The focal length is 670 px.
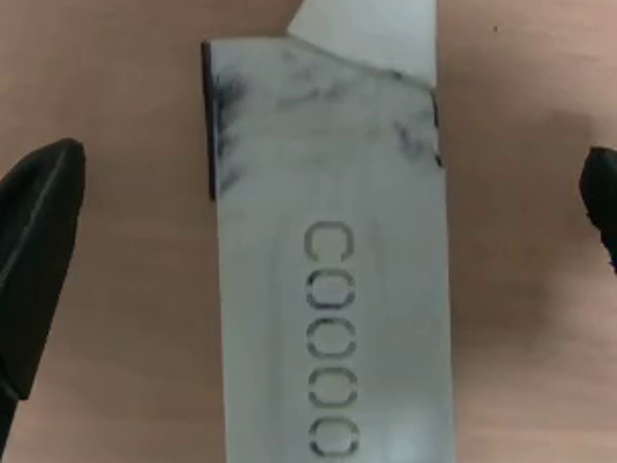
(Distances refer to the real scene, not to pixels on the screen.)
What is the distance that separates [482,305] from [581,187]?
3.5 centimetres

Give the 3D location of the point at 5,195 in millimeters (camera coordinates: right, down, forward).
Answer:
(-48, -6, 102)

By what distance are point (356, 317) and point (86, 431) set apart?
6.5 centimetres

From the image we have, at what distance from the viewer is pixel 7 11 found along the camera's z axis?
0.495 ft

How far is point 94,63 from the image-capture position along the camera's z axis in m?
0.153

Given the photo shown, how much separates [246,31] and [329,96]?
0.100ft

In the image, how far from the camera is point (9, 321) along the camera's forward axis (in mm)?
92

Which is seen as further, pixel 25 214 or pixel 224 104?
pixel 224 104

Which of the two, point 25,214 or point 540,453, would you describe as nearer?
point 25,214

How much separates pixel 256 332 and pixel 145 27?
0.077m

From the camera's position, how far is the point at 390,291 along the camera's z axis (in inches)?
5.66

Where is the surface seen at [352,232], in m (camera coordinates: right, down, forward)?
(0.009, 0.000, 0.143)

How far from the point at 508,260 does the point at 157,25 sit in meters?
0.101

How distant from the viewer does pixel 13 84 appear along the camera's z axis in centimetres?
15.0

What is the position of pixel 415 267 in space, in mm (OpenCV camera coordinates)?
(23, 8, 145)

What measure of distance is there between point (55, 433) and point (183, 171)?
65mm

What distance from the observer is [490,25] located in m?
0.162

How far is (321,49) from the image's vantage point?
143mm

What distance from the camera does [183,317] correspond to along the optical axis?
152 millimetres

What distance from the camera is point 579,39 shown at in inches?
6.49
